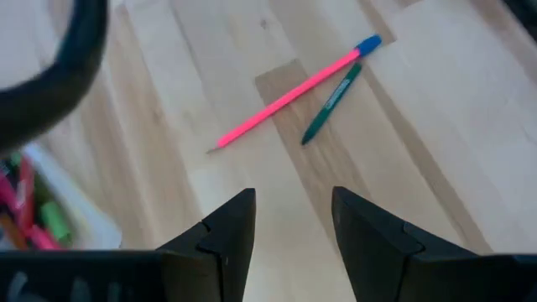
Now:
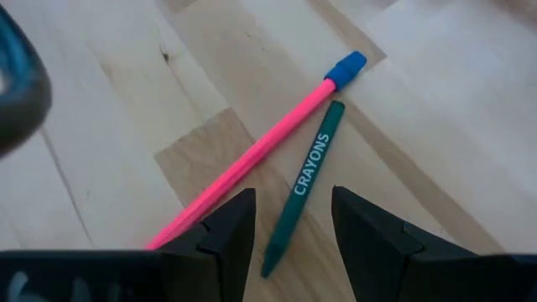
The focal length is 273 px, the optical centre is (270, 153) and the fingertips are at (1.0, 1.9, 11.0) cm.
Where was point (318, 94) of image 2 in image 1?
[348, 57]
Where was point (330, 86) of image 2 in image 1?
[357, 53]
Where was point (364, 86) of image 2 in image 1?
[378, 58]
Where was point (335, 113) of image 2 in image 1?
[356, 68]
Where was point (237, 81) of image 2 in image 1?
[303, 42]
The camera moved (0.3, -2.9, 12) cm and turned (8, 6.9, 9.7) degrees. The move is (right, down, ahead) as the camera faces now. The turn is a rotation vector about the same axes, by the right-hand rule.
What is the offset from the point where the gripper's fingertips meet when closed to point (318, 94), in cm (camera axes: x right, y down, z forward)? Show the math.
Same point in image 1: (348, 57)
Lens distortion: small
Without the rotation = (348, 57) rotated by (-8, -6.9, -9.7) degrees = (298, 91)
Parallax in x = 298 - 318 = -20 px
Pixels from centre = 298 - 270 = 28 px
Depth = (focal length * move right - pixels from centre * move ahead) / parallax = (273 * 0.3 - 28 * 12) / (-20) = (81.9 - 336) / (-20) = -254.1 / (-20) = 12.7 cm
Right of the camera = (x - centre x) * depth / focal length = (318 - 270) * 12.7 / 273 = 2.2 cm
Down from the camera = (y - centre y) * depth / focal length = (94 - 153) * 12.7 / 273 = -2.7 cm
Offset = (right, down, depth) - fingertips = (2.2, -2.7, 12.7) - (1.0, 1.9, 11.0) = (1.2, -4.6, 1.7) cm
Between the fingers? no
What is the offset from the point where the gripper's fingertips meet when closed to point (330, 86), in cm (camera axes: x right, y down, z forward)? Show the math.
Same point in image 1: (357, 53)
Lens distortion: small
Without the rotation = (357, 53) rotated by (-8, -6.9, -9.7) degrees = (306, 87)
Parallax in x = 306 - 330 = -24 px
Pixels from centre = 306 - 270 = 36 px
Depth = (focal length * move right - pixels from centre * move ahead) / parallax = (273 * 0.3 - 36 * 12) / (-24) = (81.9 - 432) / (-24) = -350.1 / (-24) = 14.6 cm
Right of the camera = (x - centre x) * depth / focal length = (330 - 270) * 14.6 / 273 = 3.2 cm
Down from the camera = (y - centre y) * depth / focal length = (86 - 153) * 14.6 / 273 = -3.6 cm
Offset = (right, down, depth) - fingertips = (3.2, -3.6, 14.6) - (1.0, 1.9, 11.0) = (2.2, -5.5, 3.6) cm
Between the fingers? no
